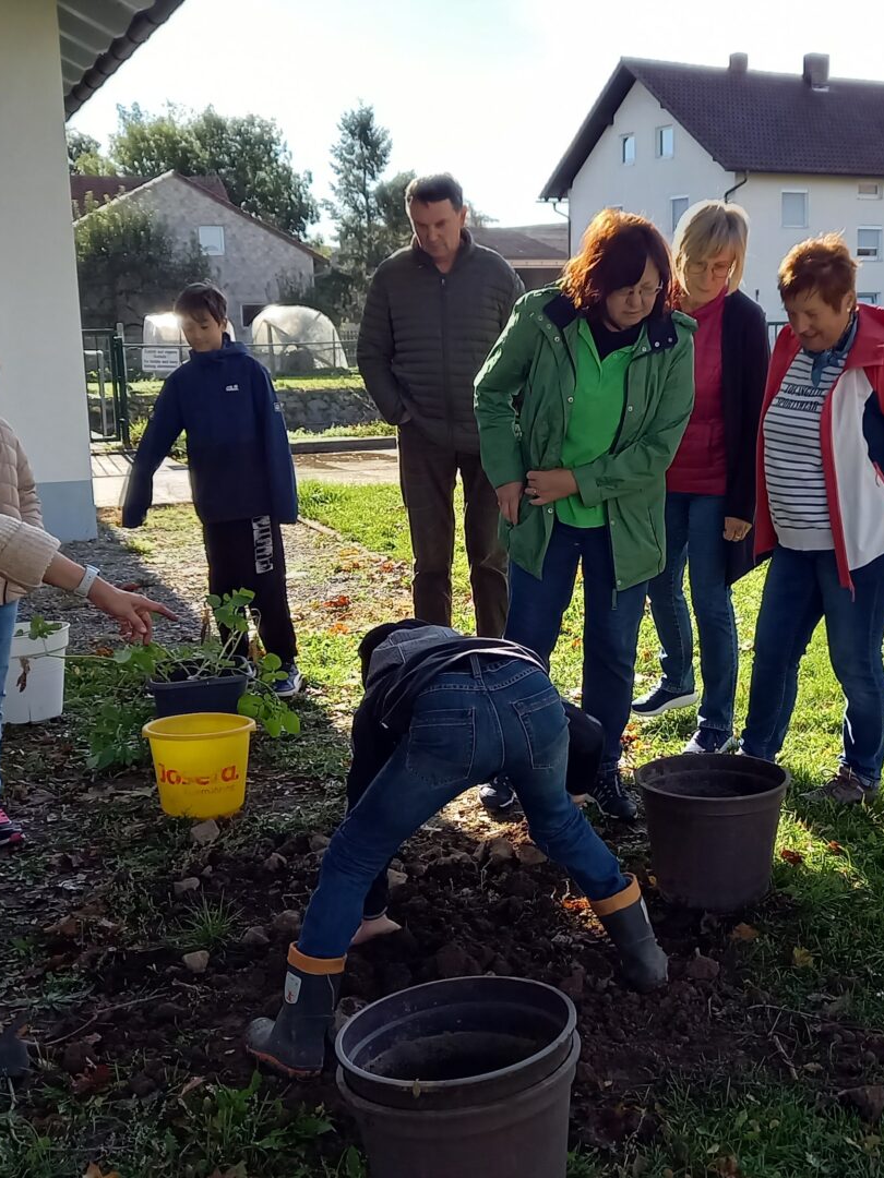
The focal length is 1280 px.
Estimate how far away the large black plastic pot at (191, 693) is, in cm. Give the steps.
Opposite edges: (146, 687), (248, 679)
Actual span ≈ 39.8 cm
Span in the image = √((248 - 146)² + (687 - 679)²) = 102 px
Depth = focal length · actual span / span in the image = 1280 · 39.8 / 102 = 499.5 cm
